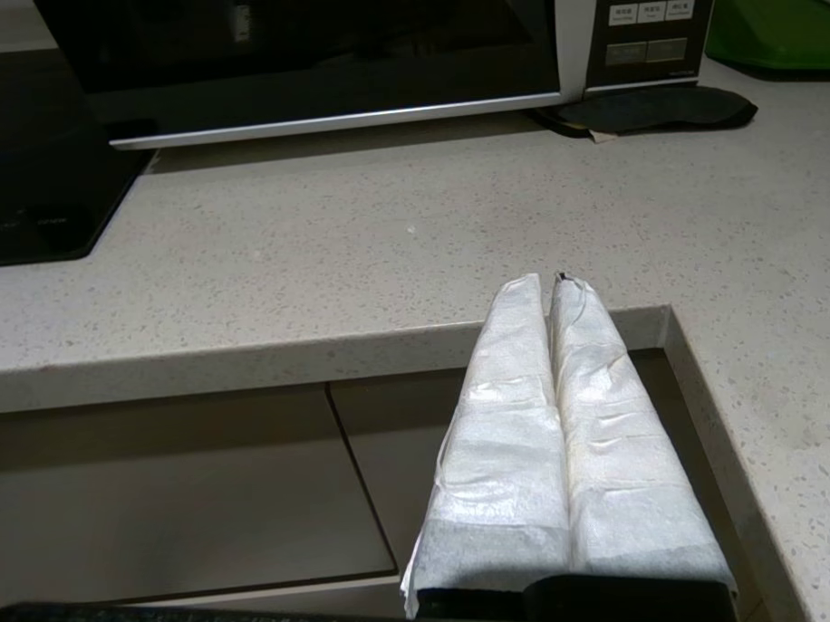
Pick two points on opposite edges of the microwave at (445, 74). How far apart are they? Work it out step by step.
Physical size ~ 46.7 cm
Edges: (75, 74), (697, 74)
Apparent size = 697 - 75 = 622 px
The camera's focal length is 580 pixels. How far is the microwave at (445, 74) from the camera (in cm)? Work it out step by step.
Distance from the camera = focal length * physical size / apparent size = 580 * 46.7 / 622 = 43.5 cm
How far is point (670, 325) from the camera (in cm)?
32.4
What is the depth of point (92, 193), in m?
0.450
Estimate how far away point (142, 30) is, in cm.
39.3
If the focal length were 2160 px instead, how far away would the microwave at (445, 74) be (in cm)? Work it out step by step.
Distance from the camera = focal length * physical size / apparent size = 2160 * 46.7 / 622 = 162.2 cm
